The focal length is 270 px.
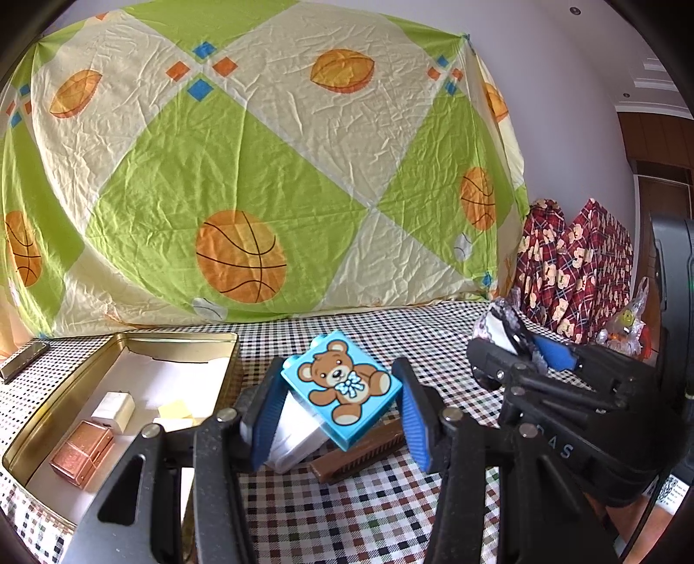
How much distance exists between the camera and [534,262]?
64.3cm

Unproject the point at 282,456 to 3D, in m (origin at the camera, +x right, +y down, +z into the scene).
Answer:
(-0.043, 0.120, 0.171)

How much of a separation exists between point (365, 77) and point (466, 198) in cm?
36.0

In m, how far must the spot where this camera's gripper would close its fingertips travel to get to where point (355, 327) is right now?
0.35

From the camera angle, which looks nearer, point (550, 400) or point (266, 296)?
point (550, 400)

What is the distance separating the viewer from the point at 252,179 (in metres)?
0.39

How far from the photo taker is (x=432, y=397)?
8.6 centimetres

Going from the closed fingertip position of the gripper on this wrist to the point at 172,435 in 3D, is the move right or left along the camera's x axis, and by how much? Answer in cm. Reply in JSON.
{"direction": "left", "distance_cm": 5.4}

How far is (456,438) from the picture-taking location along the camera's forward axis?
0.06 m

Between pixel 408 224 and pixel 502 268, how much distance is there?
37.1 cm

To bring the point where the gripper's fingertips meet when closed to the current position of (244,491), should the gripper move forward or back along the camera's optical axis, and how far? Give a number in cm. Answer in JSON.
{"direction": "forward", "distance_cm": 2.2}

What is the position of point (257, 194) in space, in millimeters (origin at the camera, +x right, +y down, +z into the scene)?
(-134, -168, 397)

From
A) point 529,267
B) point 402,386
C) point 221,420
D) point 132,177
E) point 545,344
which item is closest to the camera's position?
point 221,420

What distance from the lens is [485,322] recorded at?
0.489 feet

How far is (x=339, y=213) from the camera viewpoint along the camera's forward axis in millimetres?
457

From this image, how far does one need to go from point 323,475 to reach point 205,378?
205 millimetres

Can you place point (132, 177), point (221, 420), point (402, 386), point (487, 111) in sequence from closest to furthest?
1. point (221, 420)
2. point (402, 386)
3. point (132, 177)
4. point (487, 111)

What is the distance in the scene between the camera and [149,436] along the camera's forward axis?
0.06m

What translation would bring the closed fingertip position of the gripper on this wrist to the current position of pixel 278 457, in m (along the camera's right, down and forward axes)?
(-0.046, 0.087, 0.041)

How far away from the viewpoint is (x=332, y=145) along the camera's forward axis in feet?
1.37

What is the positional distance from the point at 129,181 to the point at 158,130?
98 millimetres

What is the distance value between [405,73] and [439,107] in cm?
11.2

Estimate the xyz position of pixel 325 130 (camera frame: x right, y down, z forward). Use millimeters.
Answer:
(-25, -296, 407)

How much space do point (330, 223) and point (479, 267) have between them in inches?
15.73

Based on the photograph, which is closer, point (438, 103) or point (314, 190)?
point (314, 190)

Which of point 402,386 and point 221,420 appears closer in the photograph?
point 221,420

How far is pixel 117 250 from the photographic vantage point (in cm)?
33.5
